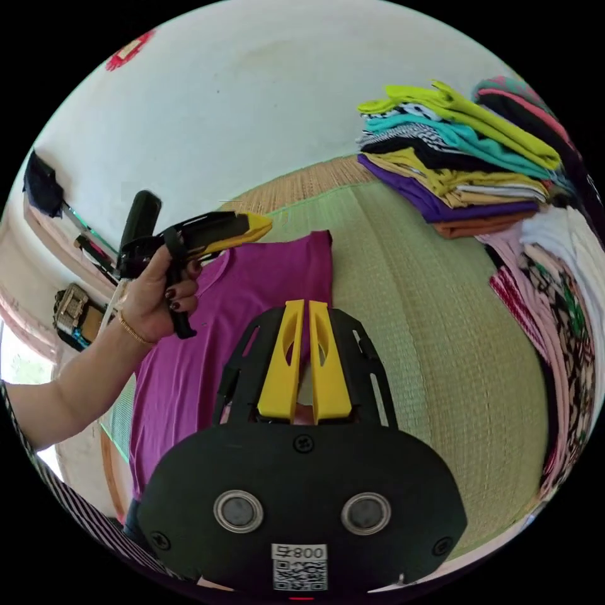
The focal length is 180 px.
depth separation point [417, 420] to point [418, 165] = 4.5 centimetres
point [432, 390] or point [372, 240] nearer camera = Point [432, 390]
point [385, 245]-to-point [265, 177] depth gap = 34.4 centimetres
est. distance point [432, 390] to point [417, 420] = 4.0 centimetres
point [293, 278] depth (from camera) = 32.7 centimetres
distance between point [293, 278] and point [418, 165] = 30.7 centimetres
